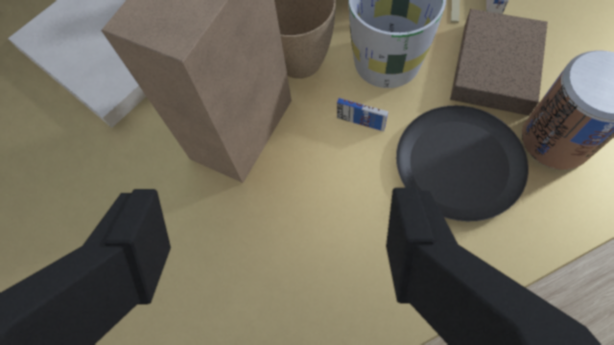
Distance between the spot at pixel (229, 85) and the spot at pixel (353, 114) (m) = 0.170
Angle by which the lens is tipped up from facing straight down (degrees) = 24
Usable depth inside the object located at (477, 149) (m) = 0.009
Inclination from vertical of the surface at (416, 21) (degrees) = 6
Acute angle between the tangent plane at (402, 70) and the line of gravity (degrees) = 6
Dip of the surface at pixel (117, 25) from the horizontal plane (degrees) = 0
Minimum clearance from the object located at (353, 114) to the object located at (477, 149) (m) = 0.021
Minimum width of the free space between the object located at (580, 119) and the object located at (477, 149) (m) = 0.005
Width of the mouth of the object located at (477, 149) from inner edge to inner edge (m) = 0.135
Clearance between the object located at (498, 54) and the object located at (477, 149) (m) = 0.011
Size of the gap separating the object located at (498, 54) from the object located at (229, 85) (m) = 0.184
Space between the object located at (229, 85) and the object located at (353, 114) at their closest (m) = 0.058
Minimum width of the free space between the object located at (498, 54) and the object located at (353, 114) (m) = 0.083
